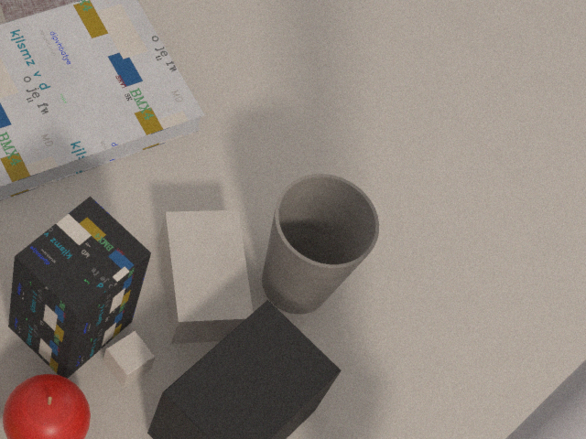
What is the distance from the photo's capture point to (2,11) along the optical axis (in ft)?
7.040

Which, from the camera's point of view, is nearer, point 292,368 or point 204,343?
point 292,368

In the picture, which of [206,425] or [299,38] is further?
[299,38]

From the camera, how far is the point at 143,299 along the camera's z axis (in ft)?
3.624

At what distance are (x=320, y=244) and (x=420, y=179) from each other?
142mm

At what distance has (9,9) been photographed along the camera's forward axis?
2.151 metres

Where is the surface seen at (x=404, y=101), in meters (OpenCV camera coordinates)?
(0.106, -0.113, 1.264)

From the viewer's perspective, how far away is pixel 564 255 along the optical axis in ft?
4.001

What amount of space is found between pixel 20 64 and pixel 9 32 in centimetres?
3.5

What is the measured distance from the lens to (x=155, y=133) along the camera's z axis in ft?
3.812

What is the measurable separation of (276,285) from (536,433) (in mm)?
413

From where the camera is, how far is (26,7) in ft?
7.085

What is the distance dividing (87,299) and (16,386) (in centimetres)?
10.5

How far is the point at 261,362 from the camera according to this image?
1.002 meters

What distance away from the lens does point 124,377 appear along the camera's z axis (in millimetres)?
1048

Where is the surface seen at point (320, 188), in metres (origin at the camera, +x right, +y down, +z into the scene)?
(0.022, -0.025, 1.078)

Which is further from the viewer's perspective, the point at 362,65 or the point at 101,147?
the point at 362,65
